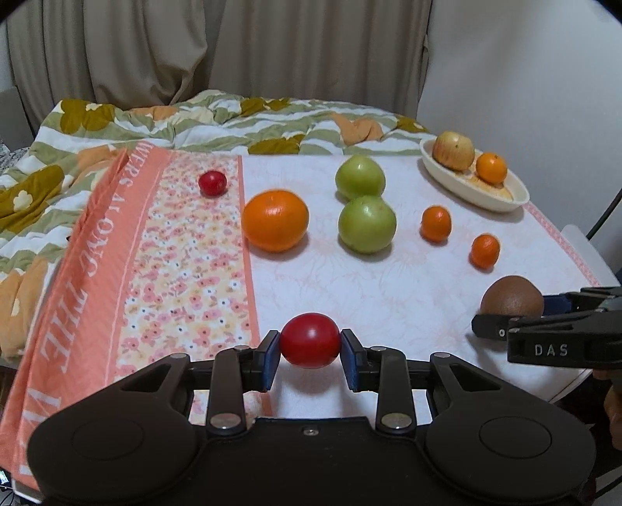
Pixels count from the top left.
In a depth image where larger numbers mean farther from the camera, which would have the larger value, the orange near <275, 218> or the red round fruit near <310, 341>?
The orange

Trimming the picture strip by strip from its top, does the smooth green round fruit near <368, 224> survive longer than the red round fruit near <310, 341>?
No

